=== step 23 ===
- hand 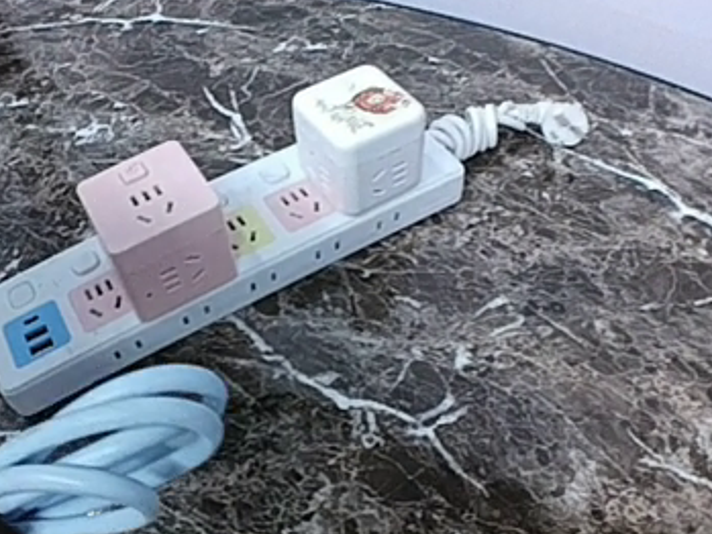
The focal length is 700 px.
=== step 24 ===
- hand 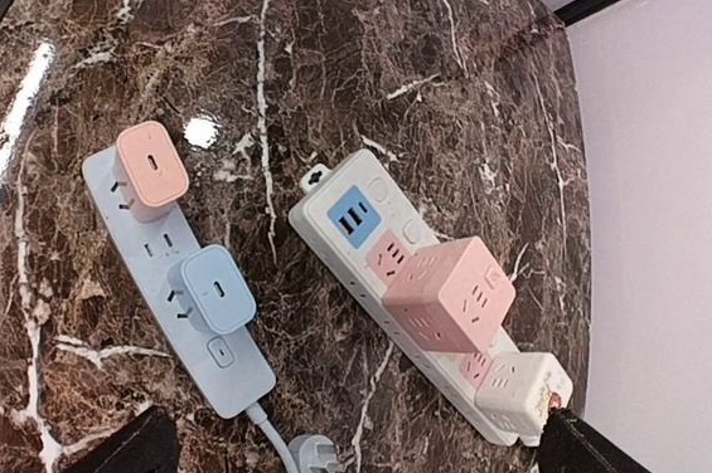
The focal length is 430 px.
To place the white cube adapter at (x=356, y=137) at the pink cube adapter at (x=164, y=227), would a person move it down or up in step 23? down
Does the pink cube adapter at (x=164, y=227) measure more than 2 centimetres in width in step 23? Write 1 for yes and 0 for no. 1
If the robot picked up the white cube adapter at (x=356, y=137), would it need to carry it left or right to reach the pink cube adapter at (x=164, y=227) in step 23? left
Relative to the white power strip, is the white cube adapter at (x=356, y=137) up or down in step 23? up
